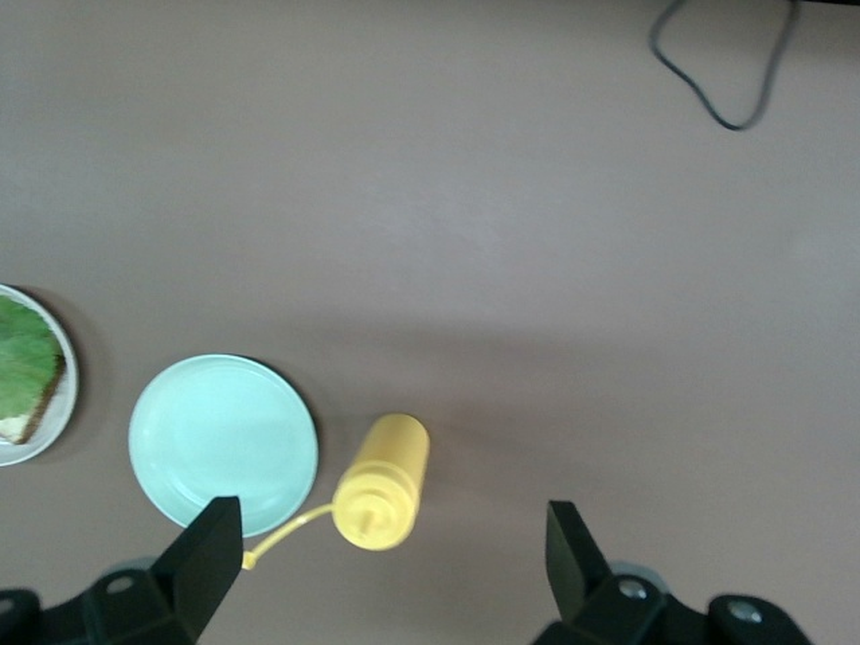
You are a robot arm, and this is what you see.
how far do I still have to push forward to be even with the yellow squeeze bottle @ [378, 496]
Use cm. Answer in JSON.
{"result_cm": 20.9}
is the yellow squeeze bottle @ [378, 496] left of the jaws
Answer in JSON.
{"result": true}
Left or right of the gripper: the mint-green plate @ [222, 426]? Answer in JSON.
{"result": "left"}
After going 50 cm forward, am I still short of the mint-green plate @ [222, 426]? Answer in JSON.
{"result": false}
